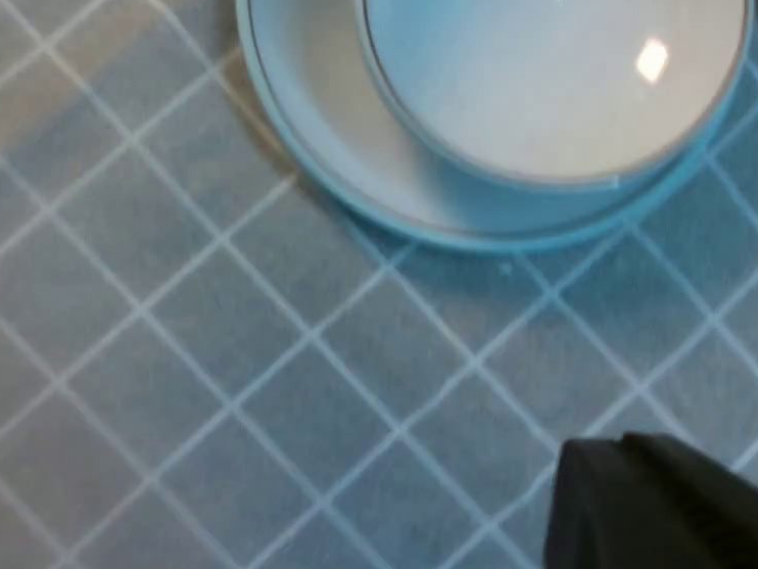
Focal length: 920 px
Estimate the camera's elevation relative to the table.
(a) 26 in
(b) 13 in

b

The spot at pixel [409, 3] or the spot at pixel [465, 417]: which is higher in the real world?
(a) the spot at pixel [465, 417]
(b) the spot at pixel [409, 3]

b

